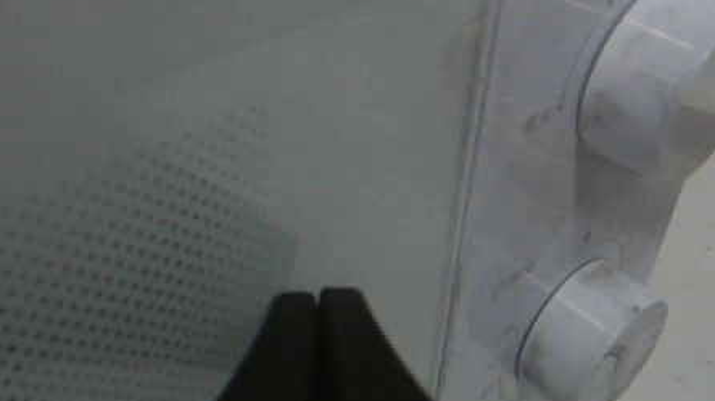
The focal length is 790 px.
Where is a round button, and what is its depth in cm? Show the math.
Position in the image: (595, 332)
Opposite edges: (550, 398), (632, 281)
Size in the image = √((632 - 550)² + (398 - 281)²) = 143 px
Physical size ≈ 3.4 cm
Depth = focal length · physical size / size in the image = 790 · 3.4 / 143 = 18.8 cm
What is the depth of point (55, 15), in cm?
8.1
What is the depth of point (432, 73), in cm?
12.5
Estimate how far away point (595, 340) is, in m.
0.182
